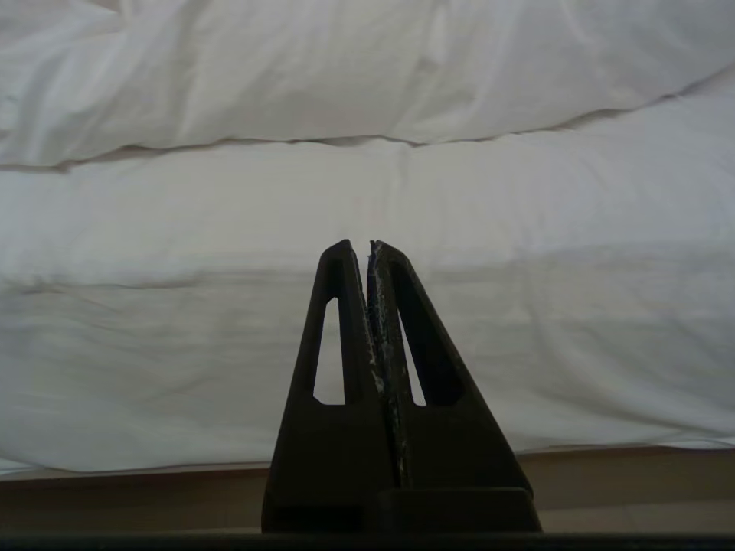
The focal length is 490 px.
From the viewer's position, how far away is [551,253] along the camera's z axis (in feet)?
1.34

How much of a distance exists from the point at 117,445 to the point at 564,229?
44.8cm

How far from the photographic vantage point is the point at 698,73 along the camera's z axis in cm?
56.6

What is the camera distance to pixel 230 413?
452 millimetres

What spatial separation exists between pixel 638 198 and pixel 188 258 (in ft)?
1.23

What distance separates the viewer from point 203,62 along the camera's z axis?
0.41m

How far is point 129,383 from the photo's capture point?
42.4cm

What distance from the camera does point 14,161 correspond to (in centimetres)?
39.9

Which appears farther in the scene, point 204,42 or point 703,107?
point 703,107

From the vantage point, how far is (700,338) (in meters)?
0.44

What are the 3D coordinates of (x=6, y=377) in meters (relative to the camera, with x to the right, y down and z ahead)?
(-0.319, 0.090, 0.410)

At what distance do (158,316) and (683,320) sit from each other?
43.9 cm

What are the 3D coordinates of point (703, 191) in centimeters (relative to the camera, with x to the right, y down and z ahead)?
(28.7, -7.2, 44.4)

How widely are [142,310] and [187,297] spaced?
0.04 metres

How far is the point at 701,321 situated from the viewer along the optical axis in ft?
1.43

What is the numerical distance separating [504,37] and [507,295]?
238mm

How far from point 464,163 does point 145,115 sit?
28.2 centimetres

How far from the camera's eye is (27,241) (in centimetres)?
37.3

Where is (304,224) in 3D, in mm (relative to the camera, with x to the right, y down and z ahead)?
(-52, -42, 402)

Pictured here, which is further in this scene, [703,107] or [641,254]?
[703,107]

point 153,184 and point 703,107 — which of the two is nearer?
point 153,184
